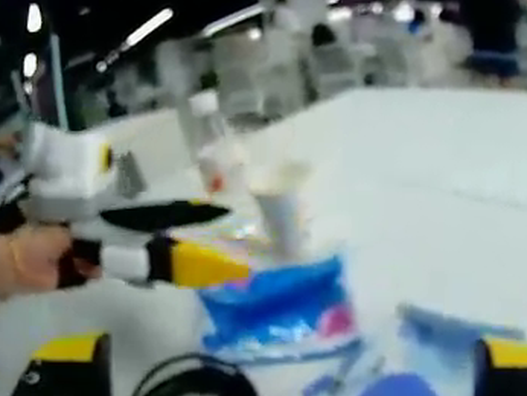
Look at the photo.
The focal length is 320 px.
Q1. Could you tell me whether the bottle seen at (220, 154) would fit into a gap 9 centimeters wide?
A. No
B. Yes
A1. B

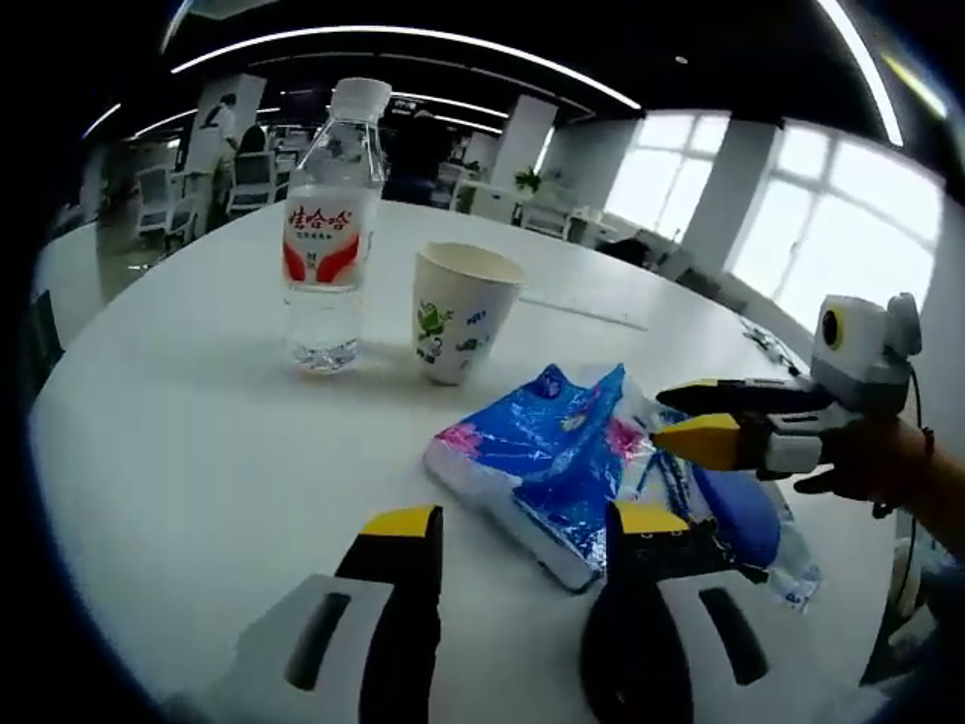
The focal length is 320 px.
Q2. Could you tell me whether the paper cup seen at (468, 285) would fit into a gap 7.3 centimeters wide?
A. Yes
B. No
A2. A

